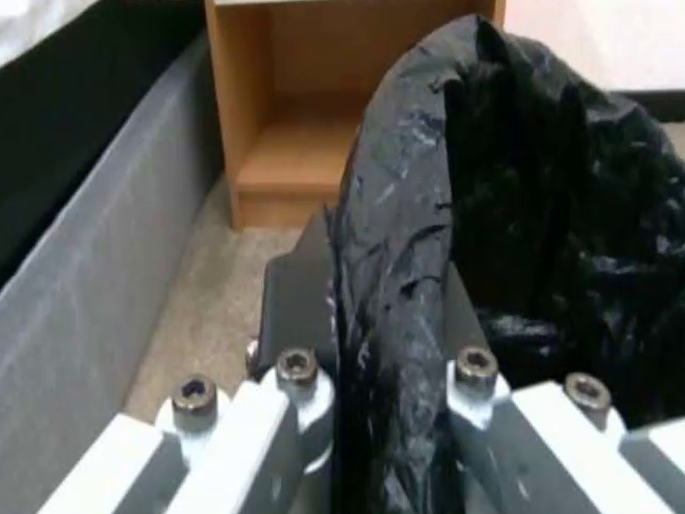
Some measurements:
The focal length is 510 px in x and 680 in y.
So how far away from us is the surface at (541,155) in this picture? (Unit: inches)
The surface at (541,155) sits about 8 inches away.
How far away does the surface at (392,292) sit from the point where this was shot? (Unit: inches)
Maybe 4 inches.
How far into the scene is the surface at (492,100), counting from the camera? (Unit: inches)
7 inches, roughly.
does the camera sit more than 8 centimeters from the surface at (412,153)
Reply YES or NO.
YES.
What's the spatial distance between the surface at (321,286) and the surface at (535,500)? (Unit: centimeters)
Just about 5 centimeters.
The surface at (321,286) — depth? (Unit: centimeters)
The surface at (321,286) sits about 11 centimeters away.
